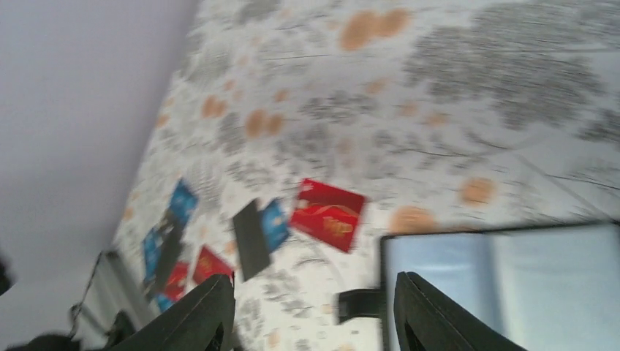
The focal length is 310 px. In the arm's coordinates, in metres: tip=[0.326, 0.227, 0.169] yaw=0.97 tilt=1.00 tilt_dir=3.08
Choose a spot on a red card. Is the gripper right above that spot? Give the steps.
Red card: pixel (328, 206)
Spot straight below the gripper: (467, 293)
Error right in the picture: about -0.114 m
Error up in the picture: about 0.080 m
Picture right, in the arm's axes = (cos(yaw), sin(yaw)) = (cos(0.97), sin(0.97)) = (0.565, 0.825)
Picture up, in the arm's axes = (-sin(yaw), cos(yaw)) = (-0.825, 0.565)
Move = error right * picture right + error up * picture up = -0.114 * (0.565, 0.825) + 0.080 * (-0.825, 0.565) = (-0.130, -0.049) m
New position = tip + move = (0.326, 0.227) + (-0.130, -0.049) = (0.196, 0.178) m
Distance to move = sqrt((-0.130)^2 + (-0.049)^2) = 0.139 m
Lined up (within 0.02 m)? 0.139 >= 0.02, so no
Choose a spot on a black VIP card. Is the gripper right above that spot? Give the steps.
Black VIP card: pixel (254, 259)
Spot straight below the gripper: (467, 293)
Error right in the picture: about -0.222 m
Error up in the picture: about 0.039 m
Picture right, in the arm's axes = (cos(yaw), sin(yaw)) = (cos(0.97), sin(0.97)) = (0.565, 0.825)
Picture up, in the arm's axes = (-sin(yaw), cos(yaw)) = (-0.825, 0.565)
Move = error right * picture right + error up * picture up = -0.222 * (0.565, 0.825) + 0.039 * (-0.825, 0.565) = (-0.158, -0.161) m
New position = tip + move = (0.326, 0.227) + (-0.158, -0.161) = (0.168, 0.066) m
Distance to move = sqrt((-0.158)^2 + (-0.161)^2) = 0.226 m
Lined up (within 0.02 m)? 0.226 >= 0.02, so no
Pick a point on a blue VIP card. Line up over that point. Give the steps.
Blue VIP card: pixel (274, 222)
Spot straight below the gripper: (467, 293)
Error right in the picture: about -0.190 m
Error up in the picture: about 0.076 m
Picture right, in the arm's axes = (cos(yaw), sin(yaw)) = (cos(0.97), sin(0.97)) = (0.565, 0.825)
Picture up, in the arm's axes = (-sin(yaw), cos(yaw)) = (-0.825, 0.565)
Move = error right * picture right + error up * picture up = -0.190 * (0.565, 0.825) + 0.076 * (-0.825, 0.565) = (-0.170, -0.114) m
New position = tip + move = (0.326, 0.227) + (-0.170, -0.114) = (0.156, 0.113) m
Distance to move = sqrt((-0.170)^2 + (-0.114)^2) = 0.205 m
Lined up already (within 0.02 m)? 0.205 >= 0.02, so no
